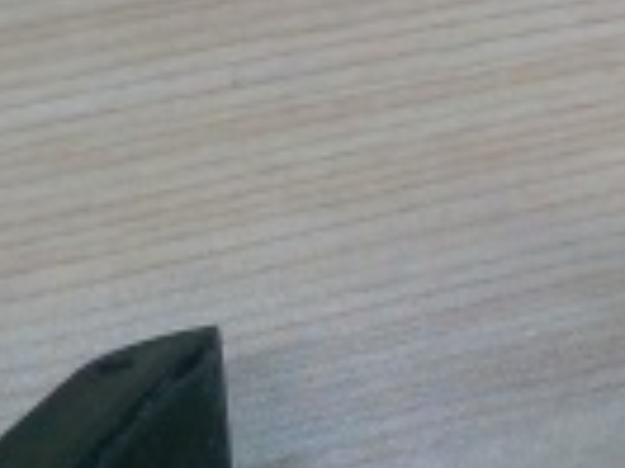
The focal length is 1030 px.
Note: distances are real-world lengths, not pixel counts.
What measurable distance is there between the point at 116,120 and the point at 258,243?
0.114 ft

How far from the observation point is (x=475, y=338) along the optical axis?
0.486ft

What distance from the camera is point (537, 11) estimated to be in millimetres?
181

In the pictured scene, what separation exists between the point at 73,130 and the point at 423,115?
5.6 centimetres

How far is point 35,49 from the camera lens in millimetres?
191

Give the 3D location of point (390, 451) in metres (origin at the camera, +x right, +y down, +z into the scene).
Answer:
(0.011, 0.030, 0.141)

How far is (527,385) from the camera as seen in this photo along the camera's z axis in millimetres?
143

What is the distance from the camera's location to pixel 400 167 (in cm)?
16.7

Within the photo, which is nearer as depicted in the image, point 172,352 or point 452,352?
point 172,352

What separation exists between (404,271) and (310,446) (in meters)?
0.03

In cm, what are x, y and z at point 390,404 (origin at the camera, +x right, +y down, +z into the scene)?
(1.1, 2.4, 14.5)

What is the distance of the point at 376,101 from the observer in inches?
6.88

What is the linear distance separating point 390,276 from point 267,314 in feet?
0.06

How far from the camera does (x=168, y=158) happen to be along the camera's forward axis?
0.17m

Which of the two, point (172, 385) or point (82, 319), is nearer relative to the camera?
point (172, 385)

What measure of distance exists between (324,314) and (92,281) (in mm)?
35

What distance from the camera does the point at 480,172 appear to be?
0.16 meters

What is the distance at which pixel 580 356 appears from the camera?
0.14 meters

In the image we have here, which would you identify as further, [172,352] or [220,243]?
[220,243]

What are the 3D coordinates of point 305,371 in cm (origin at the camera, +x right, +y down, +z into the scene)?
(-0.1, 2.0, 15.0)

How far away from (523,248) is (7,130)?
86 mm
